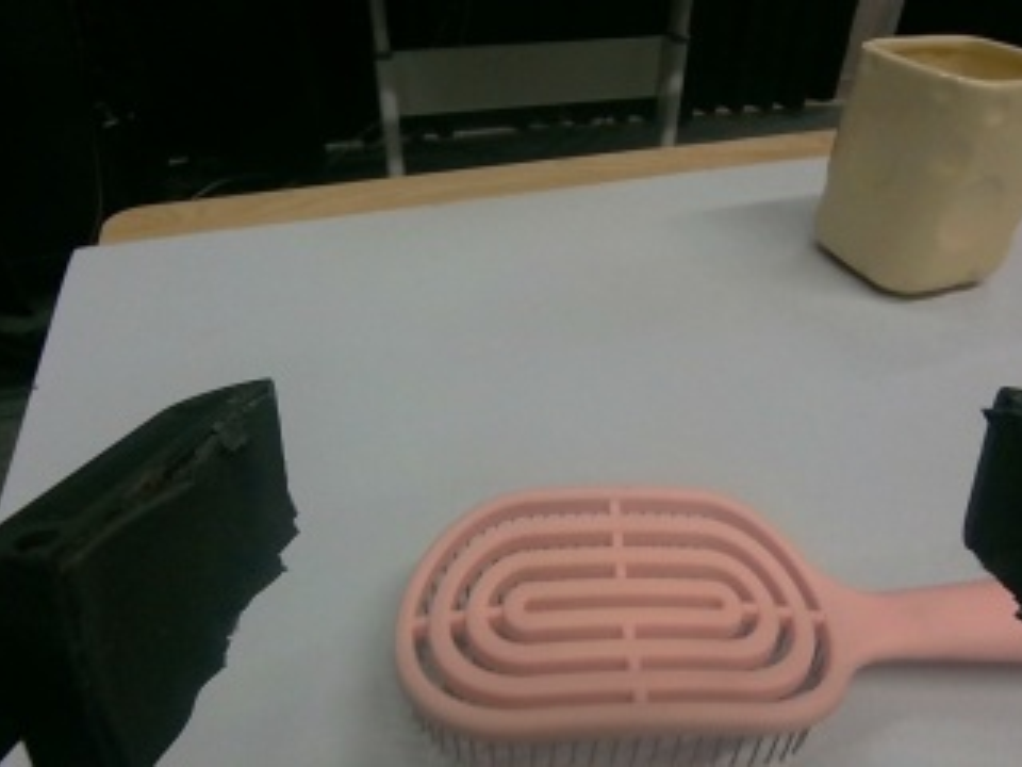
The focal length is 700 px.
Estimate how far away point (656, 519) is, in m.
0.20
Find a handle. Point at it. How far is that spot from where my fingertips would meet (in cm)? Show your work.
Where the fingertips would meet: at (621, 430), depth: about 11.4 cm
Handle: at (940, 624), depth: about 18.4 cm
Forward = object depth - fingertip depth = 18.4 - 11.4 = 7.0 cm
Right of the fingertips: about 9.2 cm
Down from the fingertips: about 5.7 cm
Distance = sqrt(forward^2 + right^2 + down^2) = sqrt(7.0^2 + 9.2^2 + 5.7^2) = 12.9 cm
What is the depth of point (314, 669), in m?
0.20
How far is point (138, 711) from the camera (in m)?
0.06
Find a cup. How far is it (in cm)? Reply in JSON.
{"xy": [962, 103], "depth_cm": 30.4}
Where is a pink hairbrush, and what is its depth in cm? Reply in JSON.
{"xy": [624, 631], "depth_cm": 17.4}
